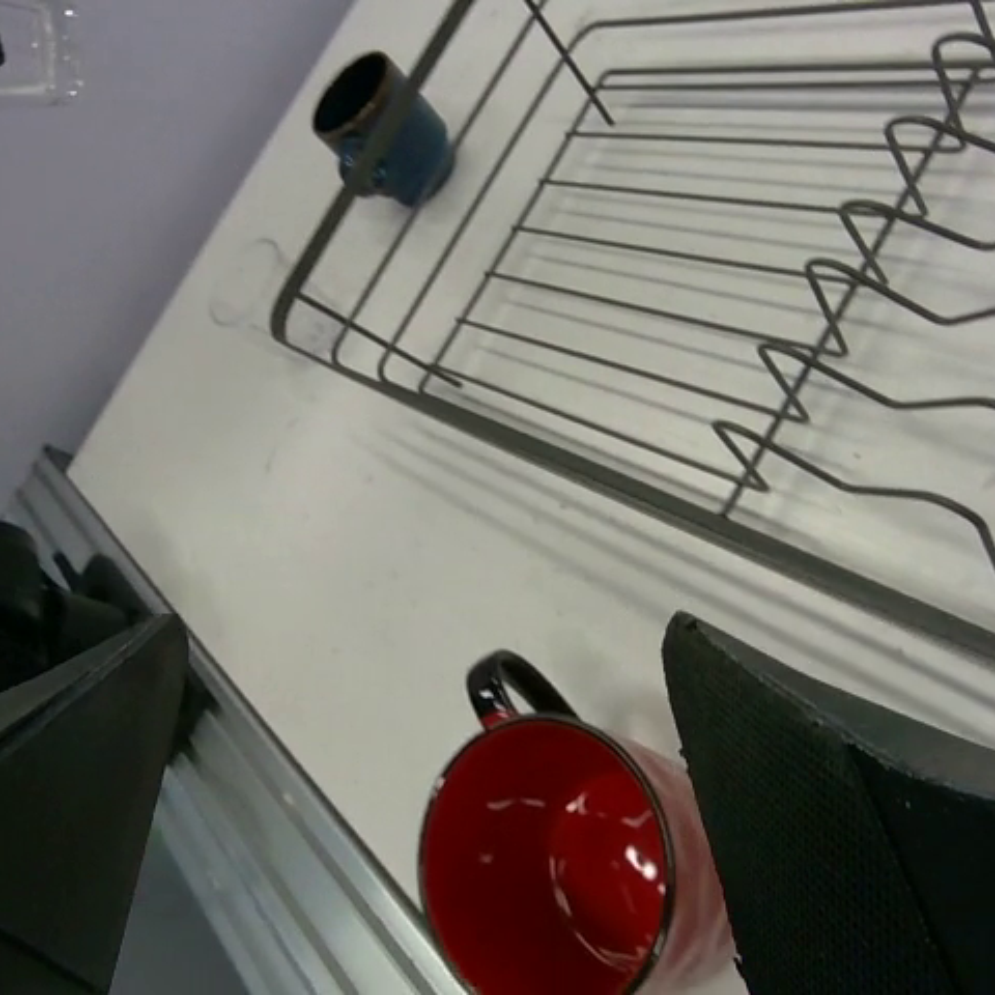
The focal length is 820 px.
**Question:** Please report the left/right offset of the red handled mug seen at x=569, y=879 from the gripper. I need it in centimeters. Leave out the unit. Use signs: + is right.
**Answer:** 5.3

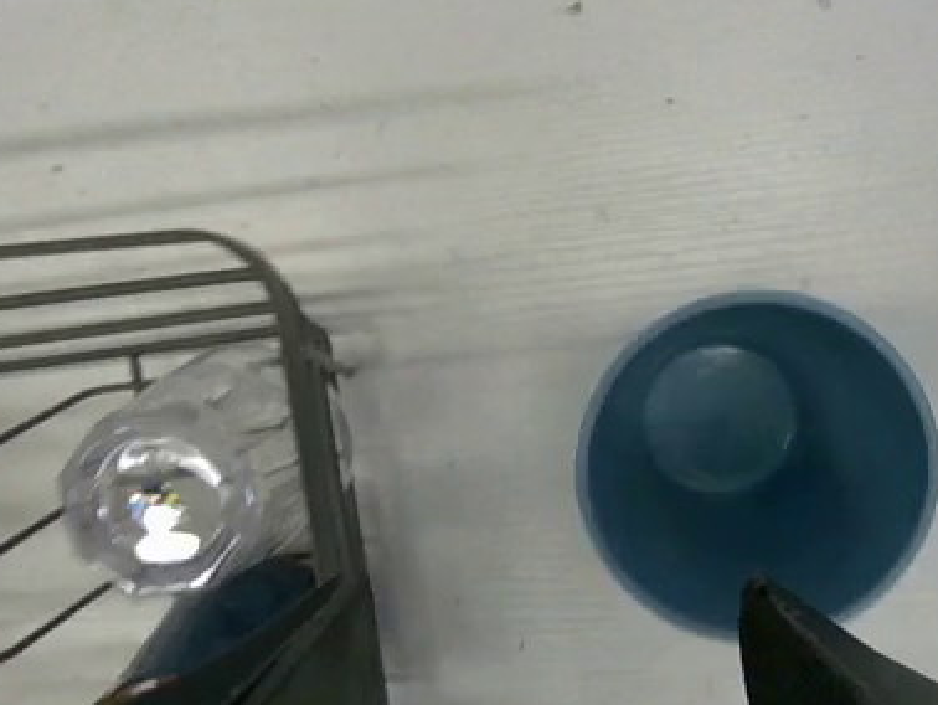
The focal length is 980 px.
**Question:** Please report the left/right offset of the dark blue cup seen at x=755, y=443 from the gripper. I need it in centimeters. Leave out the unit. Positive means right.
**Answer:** 6.3

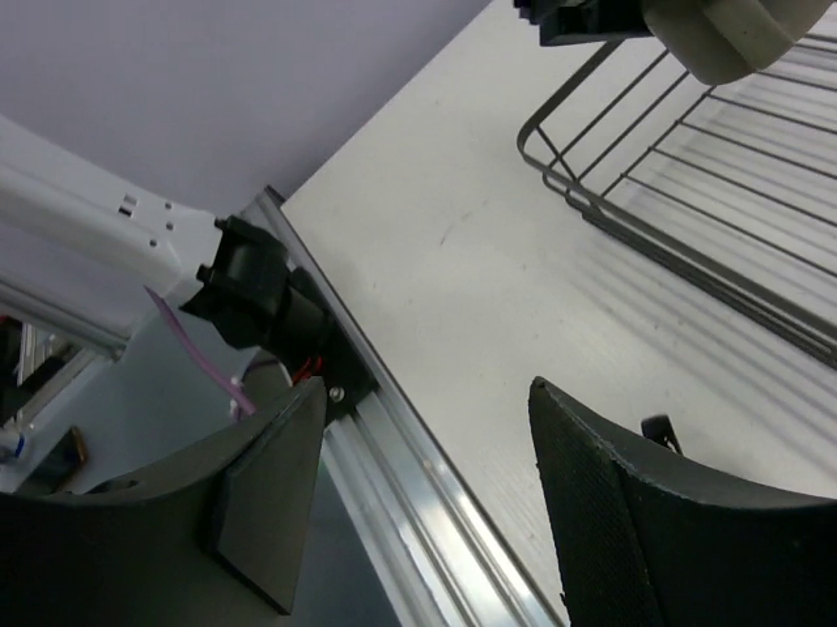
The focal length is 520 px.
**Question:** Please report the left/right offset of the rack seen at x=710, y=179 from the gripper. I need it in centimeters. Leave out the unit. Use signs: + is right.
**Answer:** 21.4

